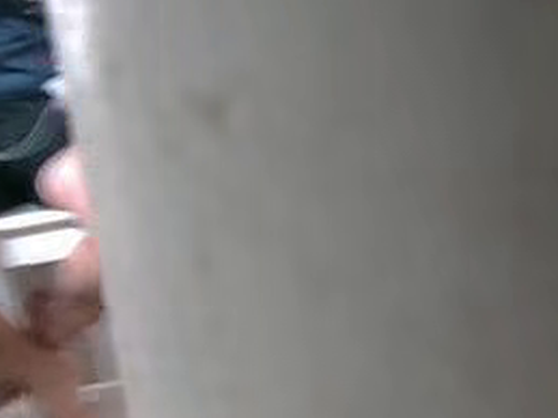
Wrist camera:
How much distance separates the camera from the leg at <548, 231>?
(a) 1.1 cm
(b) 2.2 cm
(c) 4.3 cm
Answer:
c
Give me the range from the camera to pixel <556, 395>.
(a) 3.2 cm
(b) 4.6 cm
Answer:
b
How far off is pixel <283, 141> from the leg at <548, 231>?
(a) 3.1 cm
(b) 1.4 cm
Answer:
b
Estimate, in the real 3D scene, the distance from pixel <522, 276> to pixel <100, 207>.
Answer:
2.8 cm.
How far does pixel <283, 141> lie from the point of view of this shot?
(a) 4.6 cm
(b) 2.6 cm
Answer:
a
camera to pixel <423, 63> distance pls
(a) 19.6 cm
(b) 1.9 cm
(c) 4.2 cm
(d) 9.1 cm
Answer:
c
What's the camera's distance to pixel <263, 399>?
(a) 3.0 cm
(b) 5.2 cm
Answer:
b
